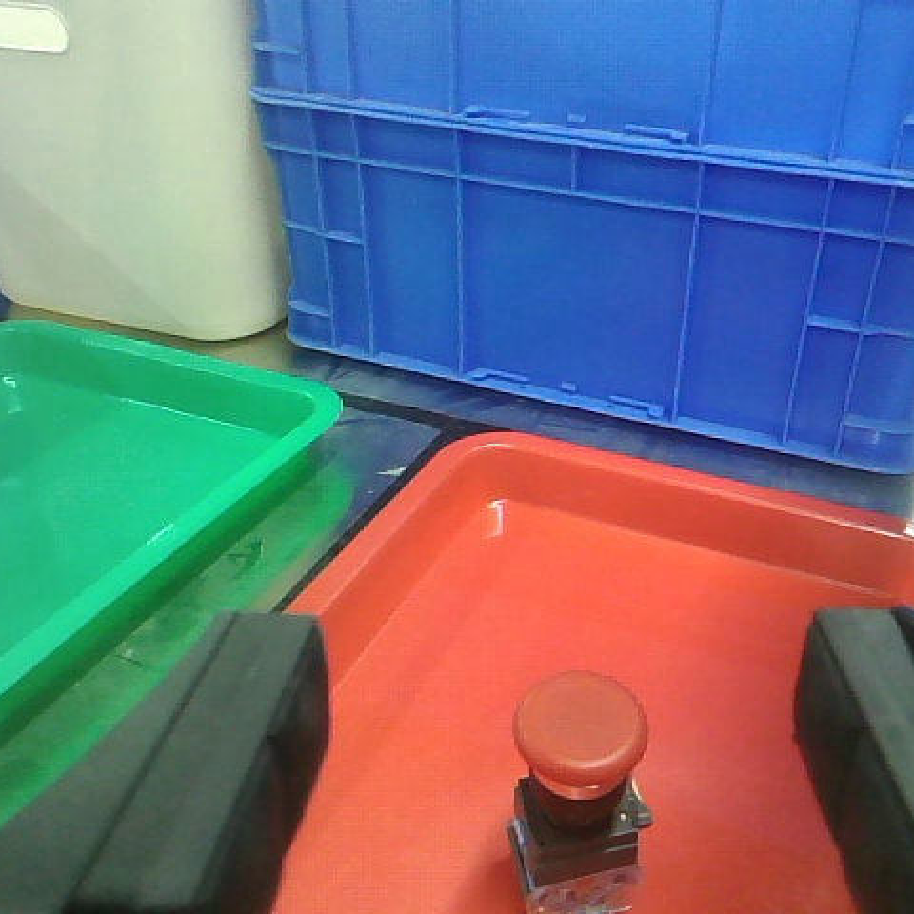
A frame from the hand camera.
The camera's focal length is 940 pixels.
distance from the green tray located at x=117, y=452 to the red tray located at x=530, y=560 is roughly 25 centimeters
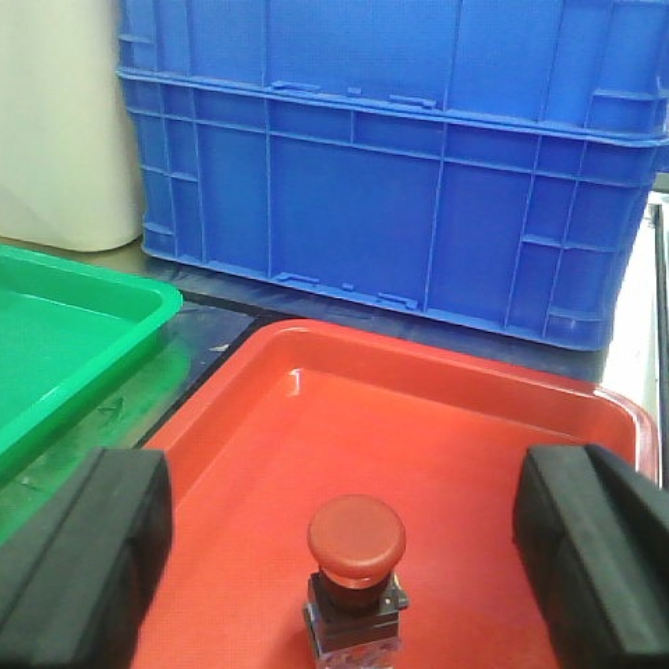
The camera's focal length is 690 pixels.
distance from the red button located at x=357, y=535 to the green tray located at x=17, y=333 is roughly 36 centimeters
